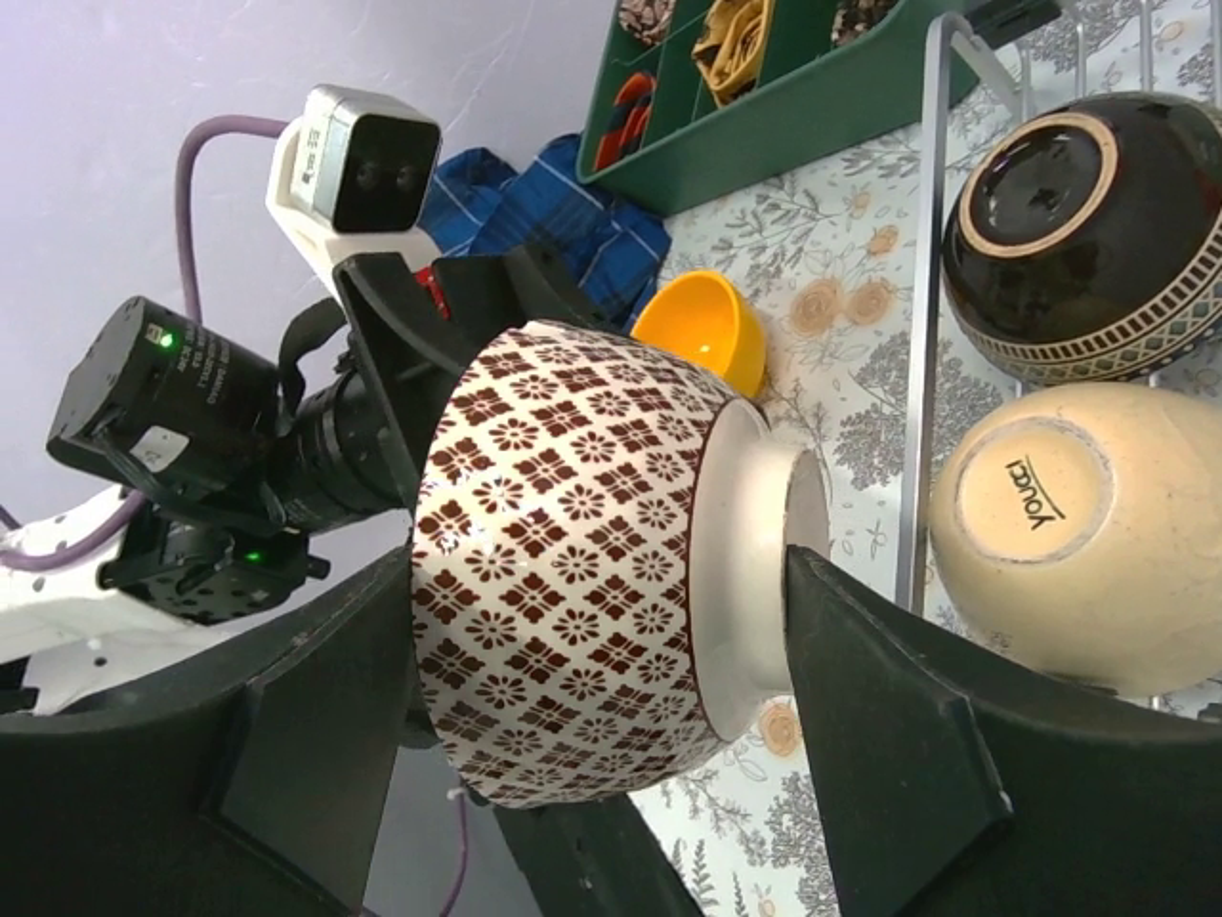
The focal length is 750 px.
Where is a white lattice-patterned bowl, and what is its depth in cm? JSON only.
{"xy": [604, 526], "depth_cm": 13.5}
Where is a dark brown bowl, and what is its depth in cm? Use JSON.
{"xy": [1083, 230], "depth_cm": 24.4}
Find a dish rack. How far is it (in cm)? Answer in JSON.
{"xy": [951, 39], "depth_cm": 33.1}
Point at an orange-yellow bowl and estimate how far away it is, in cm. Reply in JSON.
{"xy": [697, 319], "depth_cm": 50.8}
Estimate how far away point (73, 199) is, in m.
0.61
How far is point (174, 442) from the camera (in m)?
0.25
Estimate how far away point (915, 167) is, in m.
0.44
